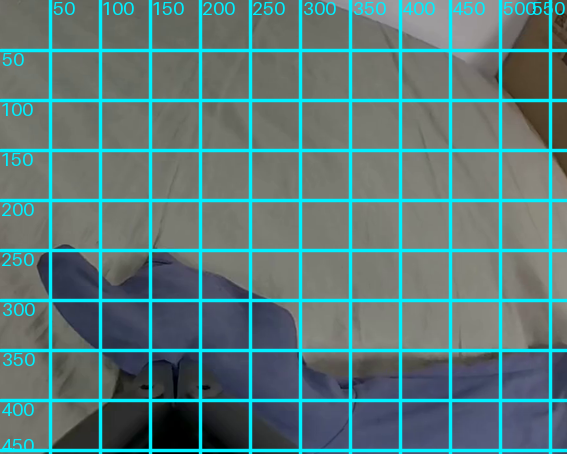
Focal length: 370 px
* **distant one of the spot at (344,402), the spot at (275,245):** spot at (275,245)
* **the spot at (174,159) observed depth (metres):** 0.293
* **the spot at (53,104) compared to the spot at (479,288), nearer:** spot at (53,104)
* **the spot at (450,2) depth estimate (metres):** 0.834
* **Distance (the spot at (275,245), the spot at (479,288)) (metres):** 0.226
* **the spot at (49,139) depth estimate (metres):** 0.255
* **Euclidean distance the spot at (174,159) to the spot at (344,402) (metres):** 0.224
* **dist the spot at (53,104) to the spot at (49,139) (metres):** 0.051
